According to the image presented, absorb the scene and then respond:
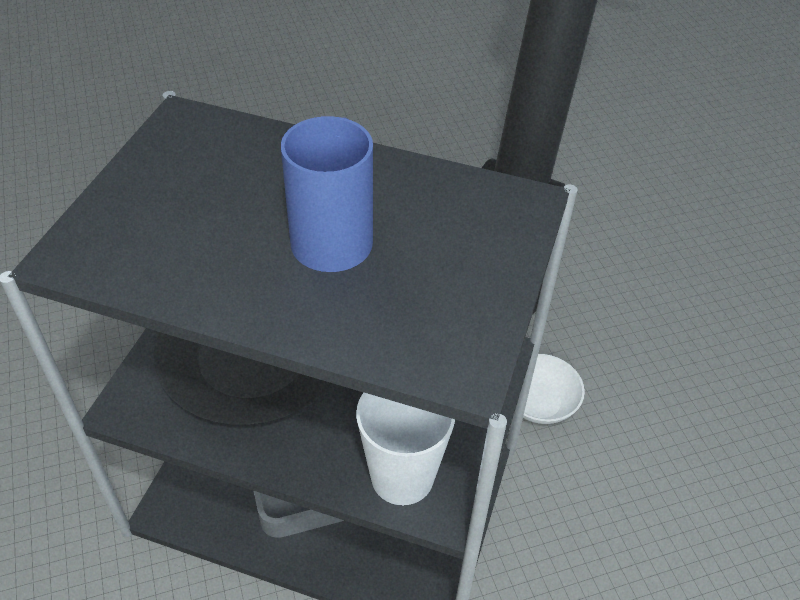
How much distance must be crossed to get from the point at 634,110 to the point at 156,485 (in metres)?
1.132

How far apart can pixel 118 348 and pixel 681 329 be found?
33.04 inches

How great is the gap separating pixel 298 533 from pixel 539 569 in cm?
29.7

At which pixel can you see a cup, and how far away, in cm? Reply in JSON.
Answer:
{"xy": [401, 436], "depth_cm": 84.9}

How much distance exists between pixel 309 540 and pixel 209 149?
1.621ft

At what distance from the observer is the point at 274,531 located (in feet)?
3.381

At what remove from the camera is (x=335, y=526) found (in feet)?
3.458

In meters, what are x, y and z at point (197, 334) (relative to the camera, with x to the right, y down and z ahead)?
(-0.160, 0.027, 0.676)

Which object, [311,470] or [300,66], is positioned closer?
[311,470]

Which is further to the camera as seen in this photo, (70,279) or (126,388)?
(126,388)

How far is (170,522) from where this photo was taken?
1.052 metres

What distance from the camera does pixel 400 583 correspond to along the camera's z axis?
1.008 meters

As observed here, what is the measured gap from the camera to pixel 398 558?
1.029 m

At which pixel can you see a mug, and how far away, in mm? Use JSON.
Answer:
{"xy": [329, 198], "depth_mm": 659}

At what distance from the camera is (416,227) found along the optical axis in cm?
76.0

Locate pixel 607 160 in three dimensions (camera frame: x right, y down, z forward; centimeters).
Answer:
(37.8, -25.4, 155.9)

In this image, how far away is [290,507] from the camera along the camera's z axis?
106.6cm

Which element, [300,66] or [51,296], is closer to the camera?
[51,296]

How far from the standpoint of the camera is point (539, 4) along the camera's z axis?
1.004 meters
